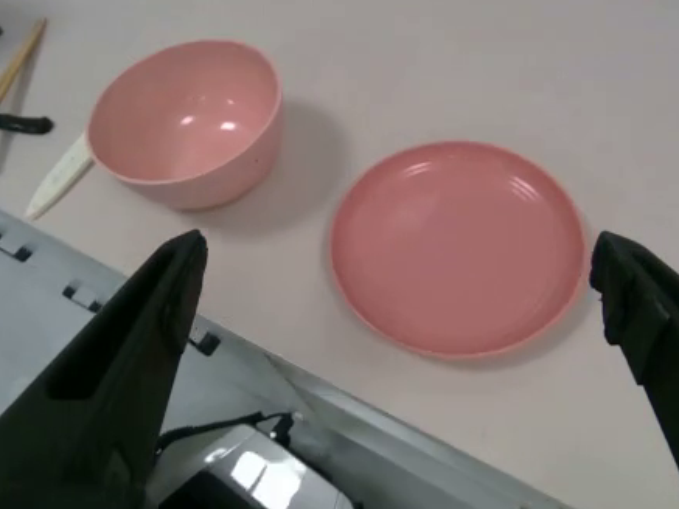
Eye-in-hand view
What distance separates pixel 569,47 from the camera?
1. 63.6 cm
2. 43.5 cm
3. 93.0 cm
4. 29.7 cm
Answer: 2. 43.5 cm
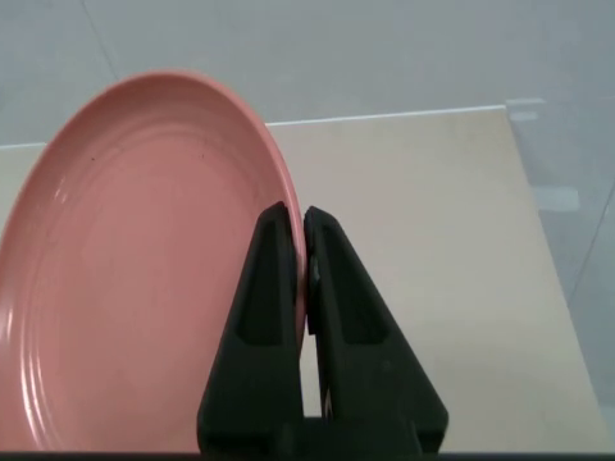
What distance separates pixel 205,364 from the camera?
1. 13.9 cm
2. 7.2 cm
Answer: 1. 13.9 cm
